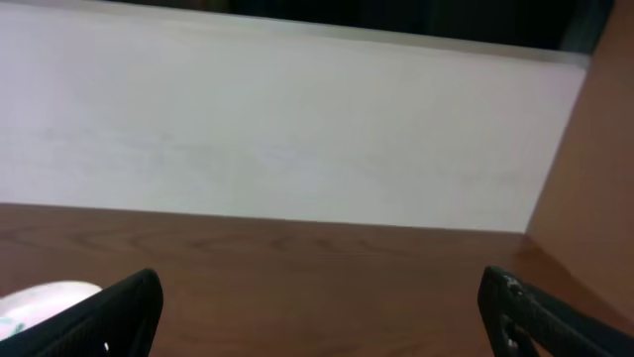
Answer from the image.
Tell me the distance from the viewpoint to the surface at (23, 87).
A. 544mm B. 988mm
A
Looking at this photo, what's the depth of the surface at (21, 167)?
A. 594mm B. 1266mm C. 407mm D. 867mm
A
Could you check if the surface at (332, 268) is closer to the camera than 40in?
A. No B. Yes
B
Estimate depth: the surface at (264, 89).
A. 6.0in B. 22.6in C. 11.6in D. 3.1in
B
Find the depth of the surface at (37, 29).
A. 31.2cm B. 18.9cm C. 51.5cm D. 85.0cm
C
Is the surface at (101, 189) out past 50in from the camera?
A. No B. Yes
A
